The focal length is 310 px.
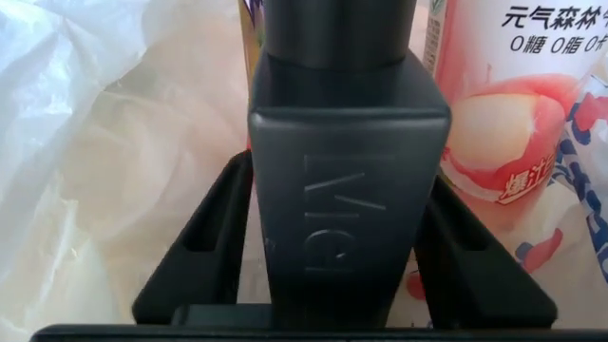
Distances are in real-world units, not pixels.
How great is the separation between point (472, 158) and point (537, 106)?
0.02 meters

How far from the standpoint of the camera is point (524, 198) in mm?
110

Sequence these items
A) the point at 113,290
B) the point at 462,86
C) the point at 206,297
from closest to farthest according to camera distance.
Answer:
the point at 206,297 < the point at 462,86 < the point at 113,290

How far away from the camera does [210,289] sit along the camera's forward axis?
0.221 feet

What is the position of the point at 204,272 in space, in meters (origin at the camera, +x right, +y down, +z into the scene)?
(-0.023, 0.023, 0.071)

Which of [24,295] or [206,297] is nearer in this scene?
[206,297]

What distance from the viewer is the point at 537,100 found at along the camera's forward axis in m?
0.09

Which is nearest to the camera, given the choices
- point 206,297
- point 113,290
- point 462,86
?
point 206,297

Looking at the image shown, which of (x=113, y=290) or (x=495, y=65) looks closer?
(x=495, y=65)

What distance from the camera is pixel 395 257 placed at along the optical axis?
7.6 cm

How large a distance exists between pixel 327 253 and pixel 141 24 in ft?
0.37

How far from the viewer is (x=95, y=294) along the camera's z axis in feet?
0.46

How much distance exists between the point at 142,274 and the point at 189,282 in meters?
0.09

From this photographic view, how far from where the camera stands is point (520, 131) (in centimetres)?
9.4

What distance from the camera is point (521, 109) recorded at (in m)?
0.09

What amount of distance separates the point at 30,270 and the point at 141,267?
5.6 centimetres

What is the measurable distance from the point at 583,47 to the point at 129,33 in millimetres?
145

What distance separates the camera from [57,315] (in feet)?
0.44

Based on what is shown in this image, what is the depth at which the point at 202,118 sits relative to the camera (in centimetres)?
15.6

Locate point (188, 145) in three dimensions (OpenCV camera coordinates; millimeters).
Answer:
(-57, -13, 154)

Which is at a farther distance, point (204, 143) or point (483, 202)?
point (204, 143)

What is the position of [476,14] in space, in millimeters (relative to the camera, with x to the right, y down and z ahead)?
(46, -42, 82)
